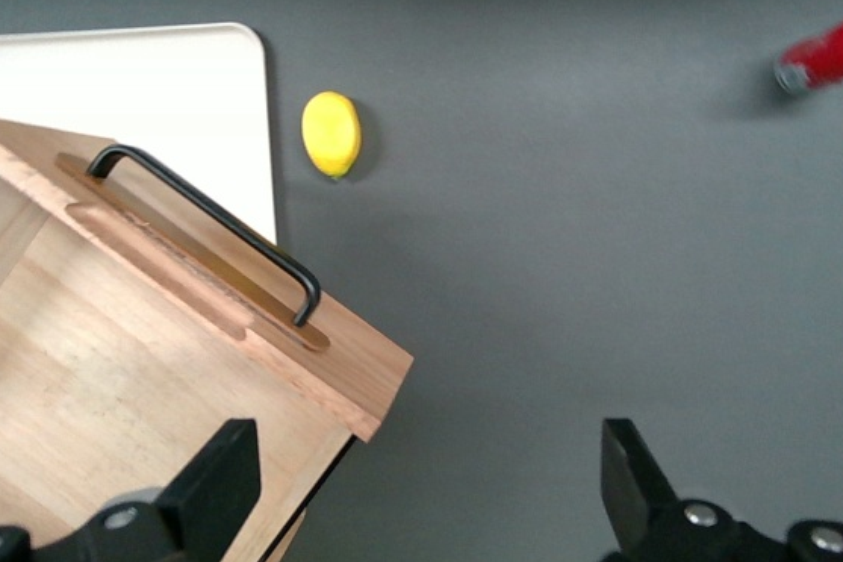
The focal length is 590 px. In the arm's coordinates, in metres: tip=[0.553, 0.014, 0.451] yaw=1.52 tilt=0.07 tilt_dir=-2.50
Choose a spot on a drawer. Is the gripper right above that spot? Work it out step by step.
Drawer: pixel (105, 380)
Spot straight below the gripper: (474, 246)
Gap right in the image ~ -0.224 m
Gap up in the image ~ -0.053 m
Image right, in the arm's axes = (cos(yaw), sin(yaw)) = (cos(1.52), sin(1.52)) = (0.051, 0.999)
Image up, in the arm's axes = (-sin(yaw), cos(yaw)) = (-0.999, 0.051)
Move = gap right * image right + gap up * image up = -0.224 * (0.051, 0.999) + (-0.053) * (-0.999, 0.051) = (0.042, -0.226) m
Target = tip + move = (0.553, 0.014) + (0.042, -0.226) = (0.595, -0.212) m
Distance to move = sqrt(0.042**2 + (-0.226)**2) = 0.230 m
Lined up (within 0.02 m)? 0.230 >= 0.02, so no
